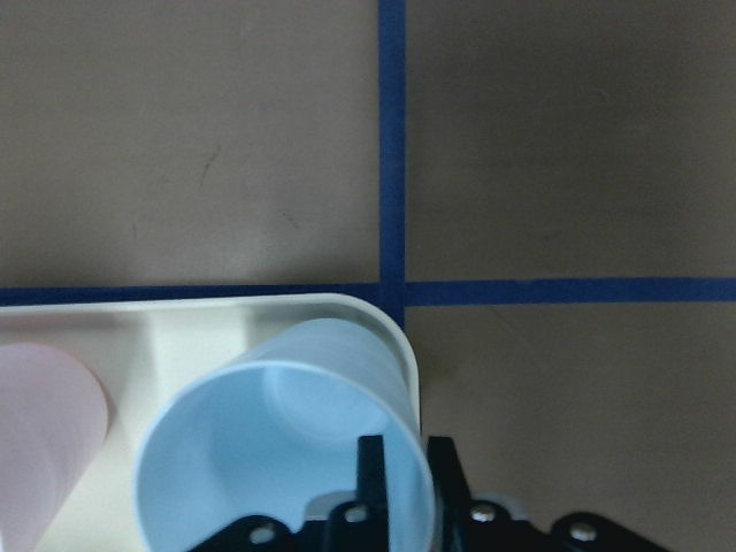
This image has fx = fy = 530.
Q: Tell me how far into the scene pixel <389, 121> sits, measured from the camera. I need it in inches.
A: Around 7.9 in
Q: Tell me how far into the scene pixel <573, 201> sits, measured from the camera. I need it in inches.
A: Around 8.1 in
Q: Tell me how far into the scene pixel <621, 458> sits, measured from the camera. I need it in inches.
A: Around 8.9 in
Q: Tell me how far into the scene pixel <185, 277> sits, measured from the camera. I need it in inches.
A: Around 8.3 in
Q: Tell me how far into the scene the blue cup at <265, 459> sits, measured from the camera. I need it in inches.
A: Around 7.7 in
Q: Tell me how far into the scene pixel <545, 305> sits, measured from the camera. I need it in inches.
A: Around 8.4 in
